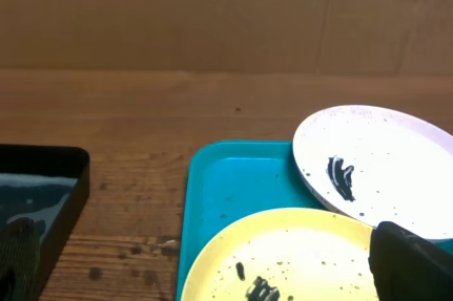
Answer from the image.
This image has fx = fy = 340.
Q1. Pushing it toward the image centre, which direction does the yellow-green plate at pixel (299, 246) go: right or left? Format: JSON
A1. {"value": "left"}

Q2. Which border of the frame, right or left, lies furthest from the white plate at pixel (421, 179)? Format: JSON
A2. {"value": "left"}

